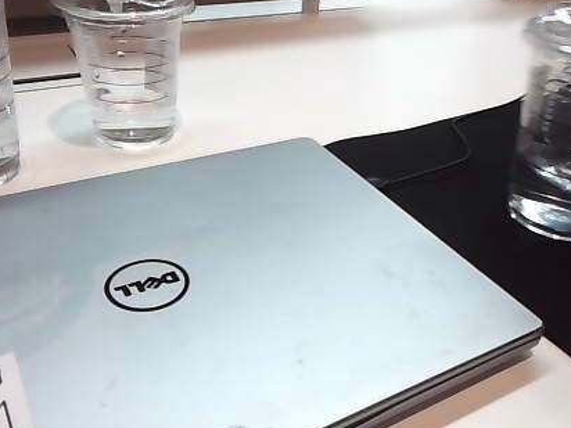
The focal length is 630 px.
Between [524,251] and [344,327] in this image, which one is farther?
[524,251]

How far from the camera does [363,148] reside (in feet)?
1.606

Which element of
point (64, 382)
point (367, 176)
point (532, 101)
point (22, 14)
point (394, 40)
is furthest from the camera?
point (394, 40)

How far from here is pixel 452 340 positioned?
0.959 ft

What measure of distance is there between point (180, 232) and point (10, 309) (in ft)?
0.311

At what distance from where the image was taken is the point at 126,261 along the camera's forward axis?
329mm

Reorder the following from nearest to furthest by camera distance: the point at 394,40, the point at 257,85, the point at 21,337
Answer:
the point at 21,337 → the point at 257,85 → the point at 394,40

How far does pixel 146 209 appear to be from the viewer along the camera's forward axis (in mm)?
371

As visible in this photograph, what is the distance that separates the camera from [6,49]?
0.393 meters

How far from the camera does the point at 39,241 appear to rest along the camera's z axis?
1.114 ft

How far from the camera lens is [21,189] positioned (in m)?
0.422

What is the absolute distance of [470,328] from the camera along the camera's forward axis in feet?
0.982

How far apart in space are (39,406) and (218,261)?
0.371 ft

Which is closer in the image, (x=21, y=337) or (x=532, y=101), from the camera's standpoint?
(x=21, y=337)

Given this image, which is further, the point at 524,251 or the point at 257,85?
the point at 257,85

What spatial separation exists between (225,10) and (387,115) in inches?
13.56

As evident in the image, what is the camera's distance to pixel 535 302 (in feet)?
1.131

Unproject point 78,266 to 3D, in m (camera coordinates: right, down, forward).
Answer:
(-0.104, 0.027, 0.324)

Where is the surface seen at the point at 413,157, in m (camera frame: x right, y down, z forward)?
(0.099, -0.044, 0.480)

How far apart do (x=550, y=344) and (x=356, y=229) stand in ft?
0.393

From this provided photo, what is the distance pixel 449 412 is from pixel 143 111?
30.0cm

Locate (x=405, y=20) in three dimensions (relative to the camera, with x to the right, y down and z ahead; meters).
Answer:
(0.158, -0.255, 0.818)

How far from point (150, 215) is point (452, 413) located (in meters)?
0.195
